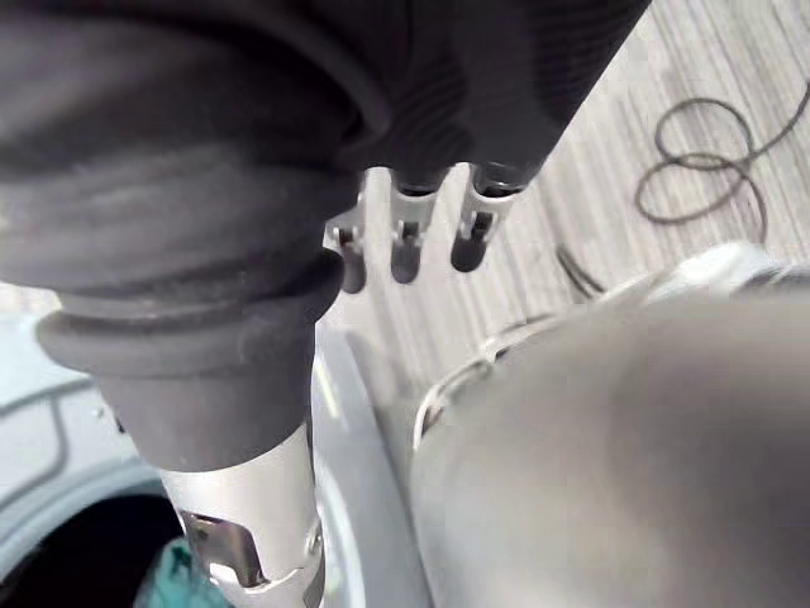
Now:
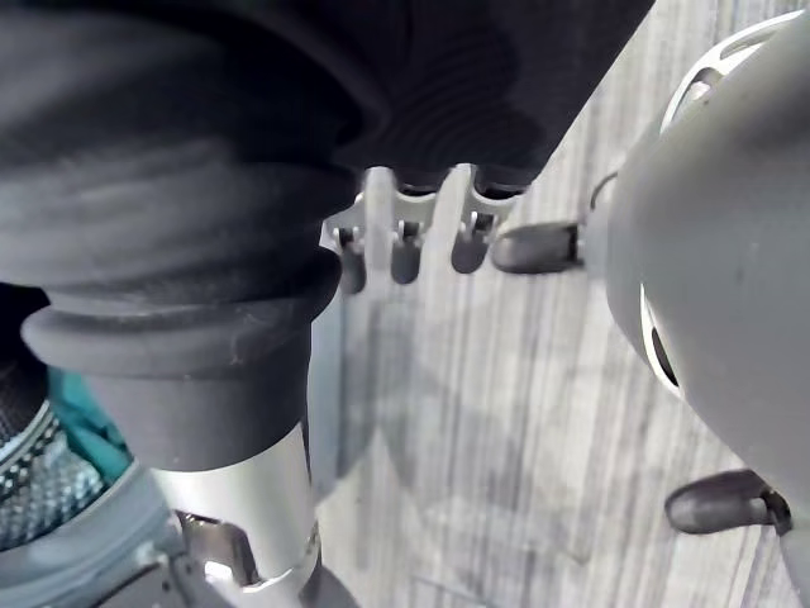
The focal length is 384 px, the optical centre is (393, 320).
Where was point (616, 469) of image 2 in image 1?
hidden
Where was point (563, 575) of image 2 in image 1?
out of view
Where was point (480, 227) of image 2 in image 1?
on the gripper
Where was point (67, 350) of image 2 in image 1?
on the gripper
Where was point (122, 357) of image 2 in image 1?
on the gripper
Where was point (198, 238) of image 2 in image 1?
on the gripper
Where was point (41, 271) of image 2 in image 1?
on the gripper
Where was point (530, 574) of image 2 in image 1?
out of view
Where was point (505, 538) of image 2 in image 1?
out of view
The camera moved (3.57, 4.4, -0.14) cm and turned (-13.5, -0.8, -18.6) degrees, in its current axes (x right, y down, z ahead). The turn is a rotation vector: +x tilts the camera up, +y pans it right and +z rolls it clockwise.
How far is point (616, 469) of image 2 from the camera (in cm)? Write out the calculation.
In image 1: hidden, so can't triangulate
Estimated depth ~ 58.1 cm
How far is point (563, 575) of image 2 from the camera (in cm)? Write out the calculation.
In image 1: out of view, so can't triangulate
Estimated depth ~ 63.0 cm
